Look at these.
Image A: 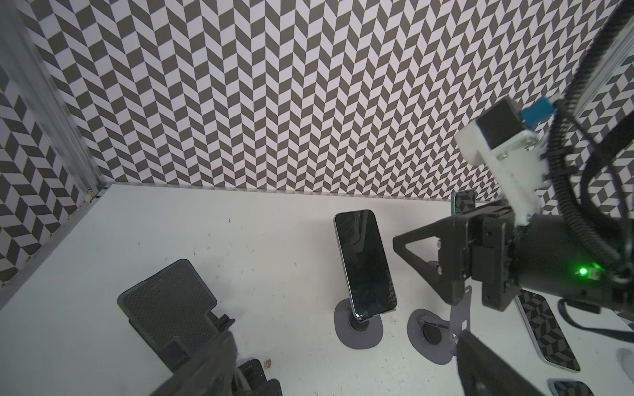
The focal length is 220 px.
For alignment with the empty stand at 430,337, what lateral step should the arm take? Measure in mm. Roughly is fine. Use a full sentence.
To line the gripper up with the empty stand at 430,337, it needs to move 154 mm right.
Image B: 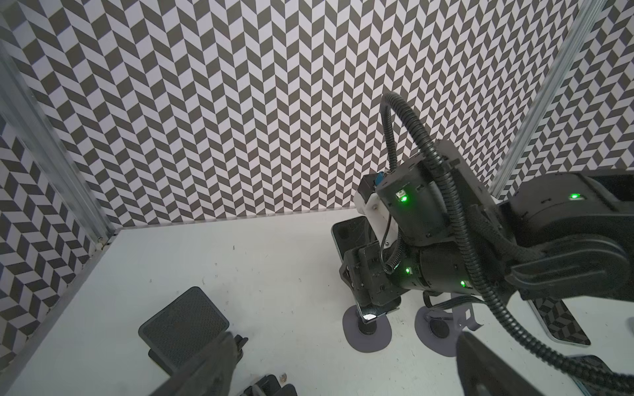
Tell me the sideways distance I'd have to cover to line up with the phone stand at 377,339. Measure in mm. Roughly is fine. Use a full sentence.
I need to move sideways to line up with the phone stand at 377,339, and the move is 64 mm right.
